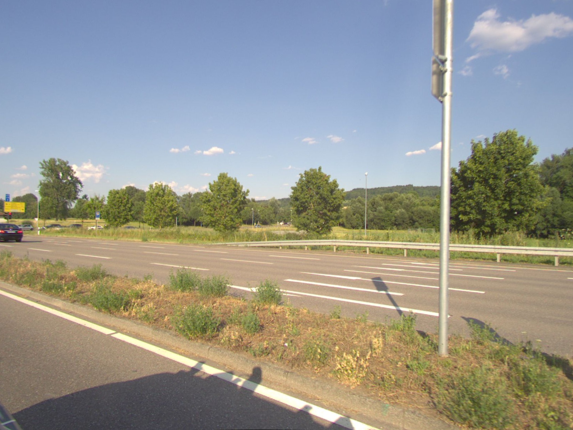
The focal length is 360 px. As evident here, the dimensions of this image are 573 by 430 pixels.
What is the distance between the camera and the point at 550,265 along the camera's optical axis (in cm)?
1558

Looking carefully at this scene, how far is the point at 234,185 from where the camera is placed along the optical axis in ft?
154

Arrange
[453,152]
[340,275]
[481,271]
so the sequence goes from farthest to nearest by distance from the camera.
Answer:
[481,271] → [340,275] → [453,152]

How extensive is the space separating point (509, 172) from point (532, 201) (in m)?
2.64

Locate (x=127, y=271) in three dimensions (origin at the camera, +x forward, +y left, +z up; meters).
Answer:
(10.43, 4.79, -1.66)

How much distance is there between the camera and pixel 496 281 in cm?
1074

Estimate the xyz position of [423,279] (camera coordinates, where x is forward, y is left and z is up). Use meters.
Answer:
(10.62, -3.93, -1.82)

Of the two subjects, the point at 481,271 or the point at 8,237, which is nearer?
the point at 481,271

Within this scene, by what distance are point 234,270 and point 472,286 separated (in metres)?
6.74

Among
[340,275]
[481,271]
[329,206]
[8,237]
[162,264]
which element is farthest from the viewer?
[329,206]

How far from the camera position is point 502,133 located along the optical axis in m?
27.9

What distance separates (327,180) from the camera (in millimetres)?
38046

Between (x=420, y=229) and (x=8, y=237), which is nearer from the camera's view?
(x=420, y=229)

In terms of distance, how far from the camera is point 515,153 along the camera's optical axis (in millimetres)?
27418

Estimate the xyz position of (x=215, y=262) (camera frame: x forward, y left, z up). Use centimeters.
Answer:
(1430, 288, -188)

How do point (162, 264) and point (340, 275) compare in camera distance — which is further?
point (162, 264)

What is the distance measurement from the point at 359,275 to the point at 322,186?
2827 centimetres

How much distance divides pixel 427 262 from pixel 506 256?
16.6 feet

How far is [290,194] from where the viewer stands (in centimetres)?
3876

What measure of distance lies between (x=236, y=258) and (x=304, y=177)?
2243 centimetres

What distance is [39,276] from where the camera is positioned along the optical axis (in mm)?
7998

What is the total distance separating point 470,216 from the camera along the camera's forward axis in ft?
91.0

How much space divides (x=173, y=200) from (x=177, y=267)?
48.2 m
